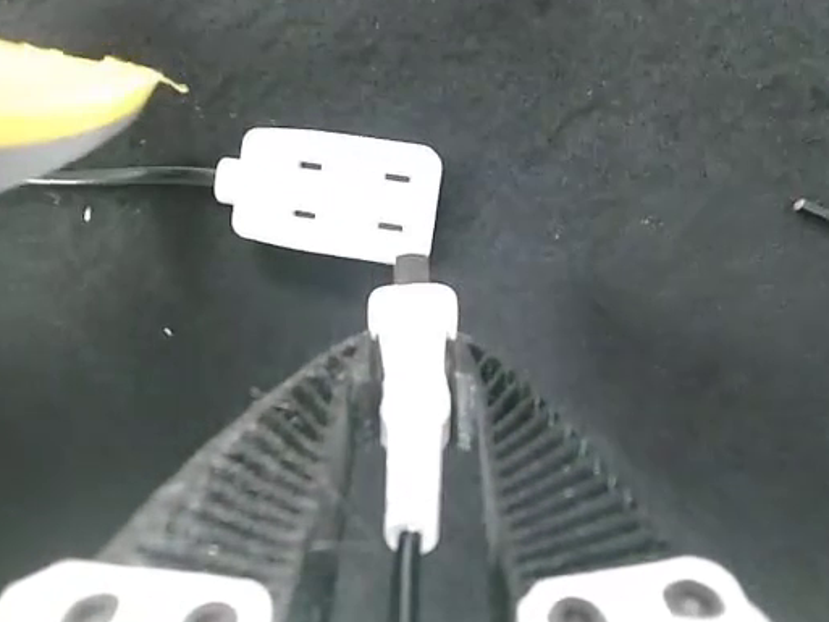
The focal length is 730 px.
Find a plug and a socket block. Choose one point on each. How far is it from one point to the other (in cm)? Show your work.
Plug: at (414, 317), depth ≈ 12.5 cm
Socket block: at (330, 191), depth ≈ 17.9 cm
Gap across the image ≈ 3.5 cm
Depth gap = 17.9 − 12.5 = 5.4 cm
Straight-line distance = √(gap across the image² + depth gap²) = √(3.5² + 5.4²) = 6.4 cm
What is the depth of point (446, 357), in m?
0.125
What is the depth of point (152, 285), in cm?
19.7
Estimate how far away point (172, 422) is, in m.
0.198
